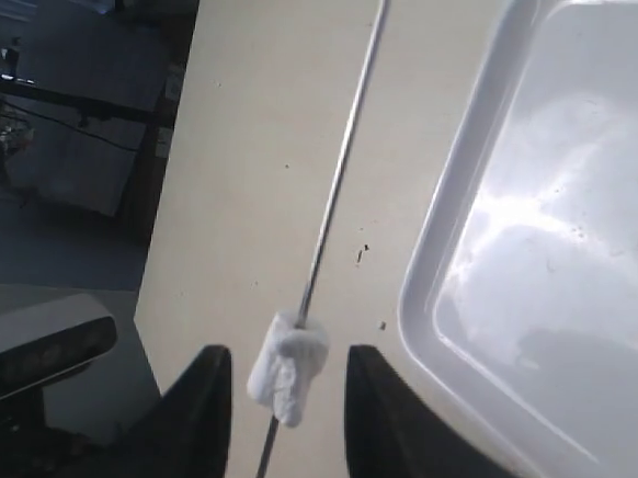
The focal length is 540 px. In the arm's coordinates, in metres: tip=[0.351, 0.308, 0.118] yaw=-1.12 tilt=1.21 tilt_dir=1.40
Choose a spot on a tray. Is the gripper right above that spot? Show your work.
Tray: at (521, 309)
Going straight down, the gripper lands: right of the image
Gap right in the image: about -0.046 m
Gap up in the image: about 0.026 m
Image right, in the arm's axes = (cos(yaw), sin(yaw)) = (cos(-1.12), sin(-1.12)) = (0.436, -0.900)
Image up, in the arm's axes = (-sin(yaw), cos(yaw)) = (0.900, 0.436)
Move = gap right * image right + gap up * image up = -0.046 * (0.436, -0.900) + 0.026 * (0.900, 0.436) = (0.003, 0.053) m
New position = tip + move = (0.351, 0.308) + (0.003, 0.053) = (0.354, 0.361) m
Distance to move = sqrt(0.003^2 + 0.053^2) = 0.053 m
Lined up (within 0.02 m)? 0.053 >= 0.02, so no
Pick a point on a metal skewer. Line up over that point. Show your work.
Metal skewer: at (357, 101)
Going straight down, the gripper lands: right of the image
Gap right in the image: about -0.164 m
Gap up in the image: about 0.171 m
Image right, in the arm's axes = (cos(yaw), sin(yaw)) = (cos(-1.12), sin(-1.12)) = (0.436, -0.900)
Image up, in the arm's axes = (-sin(yaw), cos(yaw)) = (0.900, 0.436)
Move = gap right * image right + gap up * image up = -0.164 * (0.436, -0.900) + 0.171 * (0.900, 0.436) = (0.082, 0.222) m
New position = tip + move = (0.351, 0.308) + (0.082, 0.222) = (0.433, 0.530) m
Distance to move = sqrt(0.082^2 + 0.222^2) = 0.237 m
Lined up already (within 0.02 m)? 0.237 >= 0.02, so no
